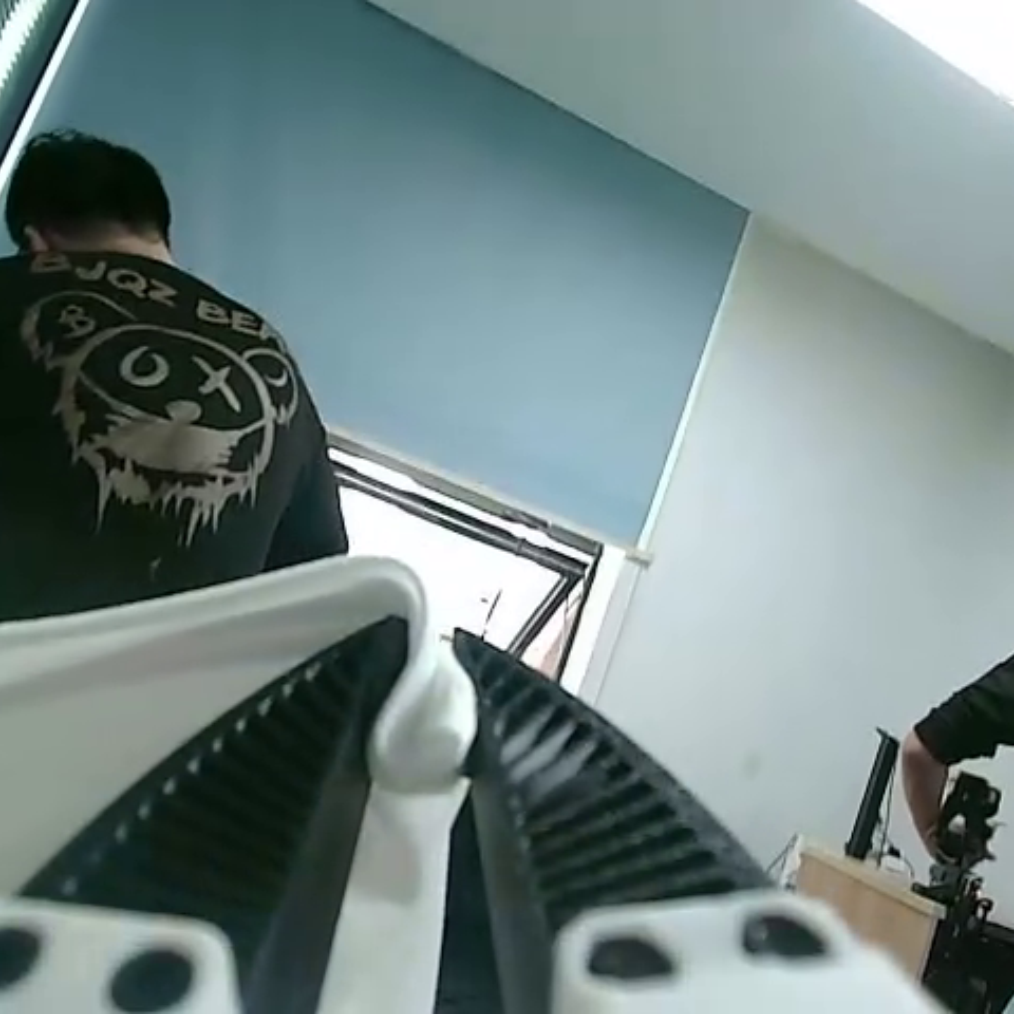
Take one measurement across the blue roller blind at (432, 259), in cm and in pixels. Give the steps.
Physical span: about 140.9 cm
Opposite edges: (66, 58), (684, 398)
Span in pixels = sqrt((684 - 66)^2 + (398 - 58)^2) = 705 px
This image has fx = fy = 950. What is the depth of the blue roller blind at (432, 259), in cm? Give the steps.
Distance from the camera = focal length * physical span / span in pixels = 950 * 140.9 / 705 = 189.9 cm
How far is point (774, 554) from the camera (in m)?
2.17
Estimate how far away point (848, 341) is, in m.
2.26
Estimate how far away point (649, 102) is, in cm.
200.7
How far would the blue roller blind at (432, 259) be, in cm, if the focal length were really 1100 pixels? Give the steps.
Distance from the camera = focal length * physical span / span in pixels = 1100 * 140.9 / 705 = 219.8 cm
